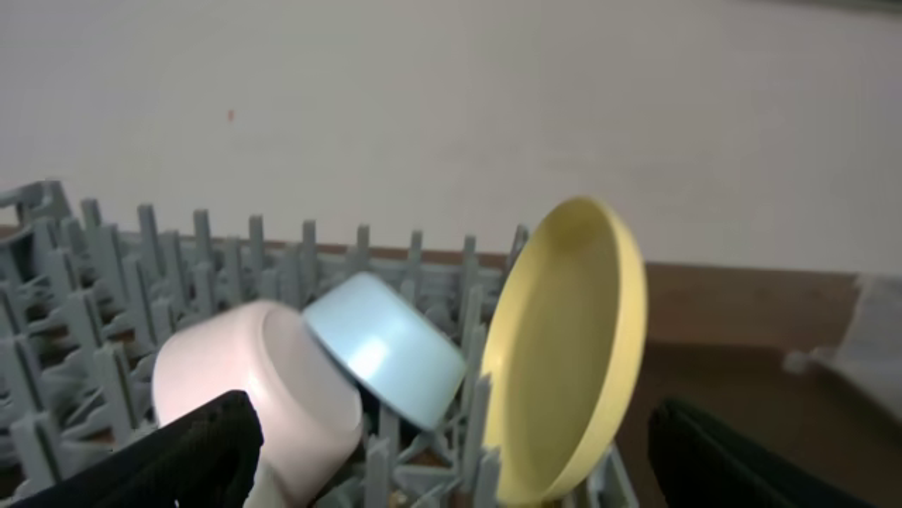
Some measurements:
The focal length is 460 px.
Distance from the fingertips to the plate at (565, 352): 21 centimeters.
